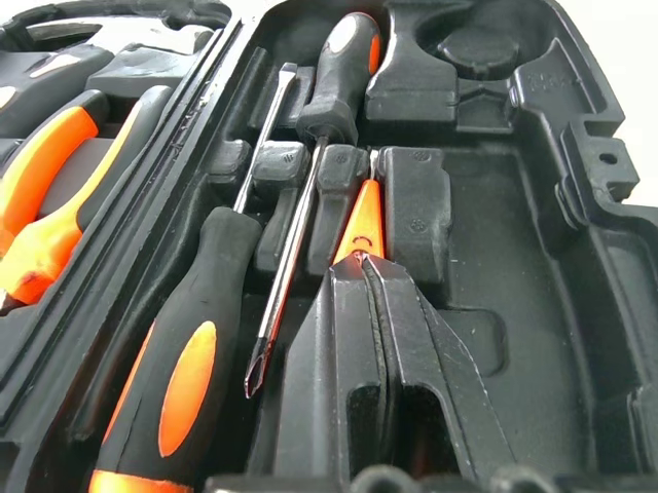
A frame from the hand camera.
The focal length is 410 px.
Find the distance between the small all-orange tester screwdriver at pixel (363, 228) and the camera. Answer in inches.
4.5 in
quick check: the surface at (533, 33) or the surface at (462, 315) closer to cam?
The surface at (462, 315)
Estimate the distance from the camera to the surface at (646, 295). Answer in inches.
3.7 in
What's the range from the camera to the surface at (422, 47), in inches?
6.9 in
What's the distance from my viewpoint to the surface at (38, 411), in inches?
3.5 in
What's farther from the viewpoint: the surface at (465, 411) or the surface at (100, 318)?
The surface at (100, 318)
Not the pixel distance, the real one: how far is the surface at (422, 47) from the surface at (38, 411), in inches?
7.2 in
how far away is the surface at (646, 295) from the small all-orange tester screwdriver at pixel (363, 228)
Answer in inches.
2.7 in
